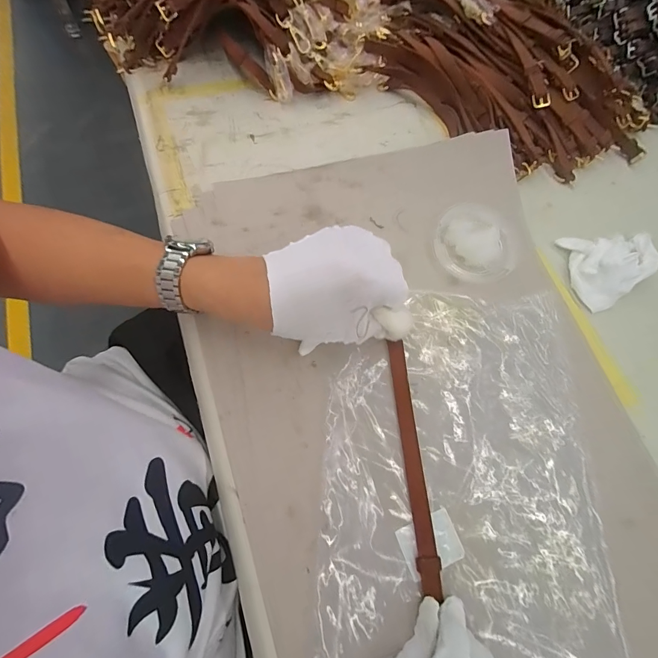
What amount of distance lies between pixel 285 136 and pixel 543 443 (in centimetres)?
48.6

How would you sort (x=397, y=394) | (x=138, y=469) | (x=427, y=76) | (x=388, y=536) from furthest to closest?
(x=427, y=76)
(x=397, y=394)
(x=388, y=536)
(x=138, y=469)

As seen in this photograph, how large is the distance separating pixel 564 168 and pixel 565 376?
30.1 cm

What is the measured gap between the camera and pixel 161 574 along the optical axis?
0.256 metres

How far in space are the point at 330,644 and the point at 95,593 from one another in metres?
0.172

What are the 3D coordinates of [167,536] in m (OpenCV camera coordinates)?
(-0.118, 0.152, 0.271)

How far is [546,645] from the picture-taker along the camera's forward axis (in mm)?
284

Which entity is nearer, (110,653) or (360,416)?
(110,653)

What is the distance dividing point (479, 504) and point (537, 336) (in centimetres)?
18.4

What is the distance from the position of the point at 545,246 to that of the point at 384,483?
34.6 centimetres

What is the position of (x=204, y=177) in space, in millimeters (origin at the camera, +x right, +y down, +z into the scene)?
(-153, -188, 456)

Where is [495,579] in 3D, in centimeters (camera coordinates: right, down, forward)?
(13.9, 20.8, 29.9)

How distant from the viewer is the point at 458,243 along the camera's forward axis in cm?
42.5

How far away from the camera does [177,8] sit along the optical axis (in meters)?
0.474

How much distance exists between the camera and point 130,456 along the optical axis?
0.267 meters

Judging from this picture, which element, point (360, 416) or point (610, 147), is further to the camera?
point (610, 147)

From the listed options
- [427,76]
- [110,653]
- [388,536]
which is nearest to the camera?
[110,653]

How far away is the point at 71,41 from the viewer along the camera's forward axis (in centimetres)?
182.3

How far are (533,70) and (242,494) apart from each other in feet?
2.050

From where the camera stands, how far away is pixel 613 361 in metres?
0.393

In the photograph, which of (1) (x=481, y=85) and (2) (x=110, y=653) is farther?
(1) (x=481, y=85)

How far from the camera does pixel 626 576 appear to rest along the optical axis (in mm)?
305

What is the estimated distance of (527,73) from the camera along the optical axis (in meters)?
0.483
